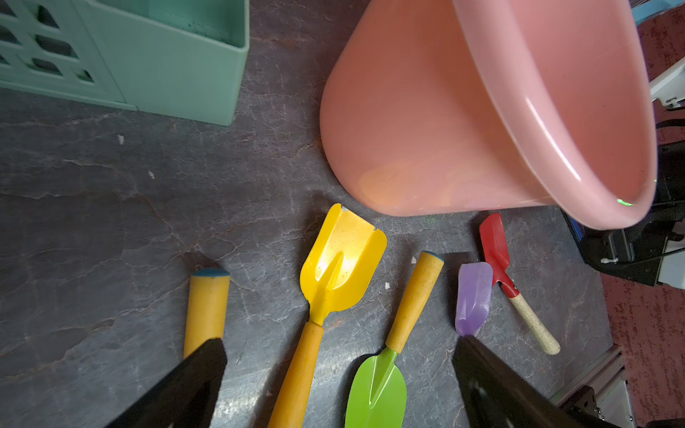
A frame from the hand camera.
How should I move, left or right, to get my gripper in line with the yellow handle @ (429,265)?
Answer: right
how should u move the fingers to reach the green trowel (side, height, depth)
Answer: 3.7 centimeters to the right; 17.7 centimeters down; 7.0 centimeters forward
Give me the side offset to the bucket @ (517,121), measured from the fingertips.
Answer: 6.1 centimeters to the right
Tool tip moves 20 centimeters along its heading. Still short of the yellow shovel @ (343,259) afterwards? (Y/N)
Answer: N
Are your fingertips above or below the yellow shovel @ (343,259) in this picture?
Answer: below
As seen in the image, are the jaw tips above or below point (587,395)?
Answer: above
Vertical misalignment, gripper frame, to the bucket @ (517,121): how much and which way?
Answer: 7.7 centimeters up
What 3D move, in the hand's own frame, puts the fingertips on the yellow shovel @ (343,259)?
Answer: 0.4 centimeters to the right; 5.6 centimeters down; 12.8 centimeters forward
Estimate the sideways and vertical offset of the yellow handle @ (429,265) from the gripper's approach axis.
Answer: 9.5 centimeters to the right; 7.3 centimeters down
